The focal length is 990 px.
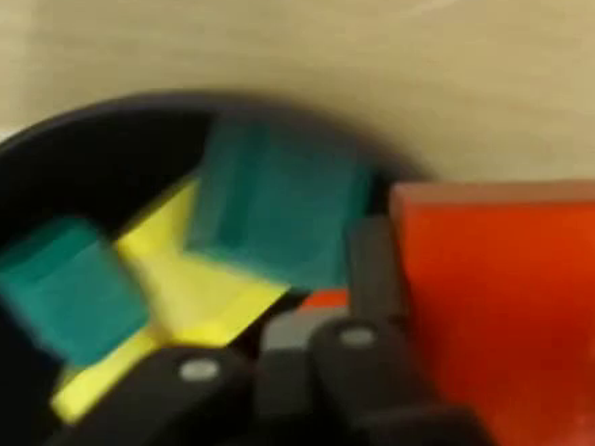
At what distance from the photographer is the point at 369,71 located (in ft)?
0.949

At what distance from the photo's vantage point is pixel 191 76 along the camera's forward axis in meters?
0.305

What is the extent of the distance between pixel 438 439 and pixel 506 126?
0.202m

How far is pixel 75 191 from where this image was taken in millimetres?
275

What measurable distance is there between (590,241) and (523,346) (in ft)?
0.058

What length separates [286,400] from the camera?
0.117 metres

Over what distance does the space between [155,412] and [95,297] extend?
5.97 inches

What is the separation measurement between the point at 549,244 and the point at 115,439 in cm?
6.8

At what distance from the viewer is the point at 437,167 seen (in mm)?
293

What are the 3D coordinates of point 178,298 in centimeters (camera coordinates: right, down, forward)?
(-3.0, 2.0, 25.9)

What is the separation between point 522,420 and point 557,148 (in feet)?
0.505

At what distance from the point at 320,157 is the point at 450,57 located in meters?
0.064

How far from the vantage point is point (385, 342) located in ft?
0.390

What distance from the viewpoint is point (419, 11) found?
28.0cm

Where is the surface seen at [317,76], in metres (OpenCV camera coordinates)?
(0.006, -0.043, 0.294)

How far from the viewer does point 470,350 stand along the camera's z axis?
143 millimetres

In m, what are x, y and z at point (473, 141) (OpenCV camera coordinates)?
(0.052, -0.024, 0.287)

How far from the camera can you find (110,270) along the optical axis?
0.256m

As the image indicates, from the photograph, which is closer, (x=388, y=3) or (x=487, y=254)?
(x=487, y=254)
